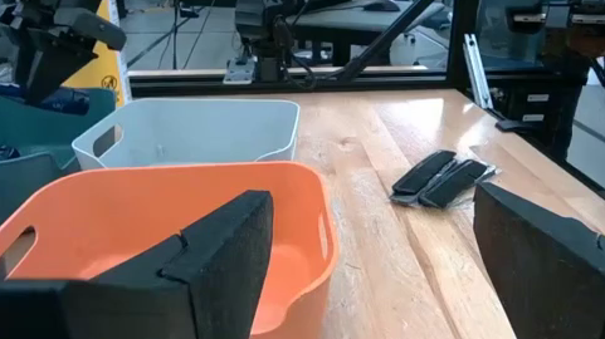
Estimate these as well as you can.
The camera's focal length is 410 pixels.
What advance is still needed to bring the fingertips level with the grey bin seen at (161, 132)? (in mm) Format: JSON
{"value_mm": 353}

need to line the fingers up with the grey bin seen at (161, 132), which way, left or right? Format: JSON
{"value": "left"}

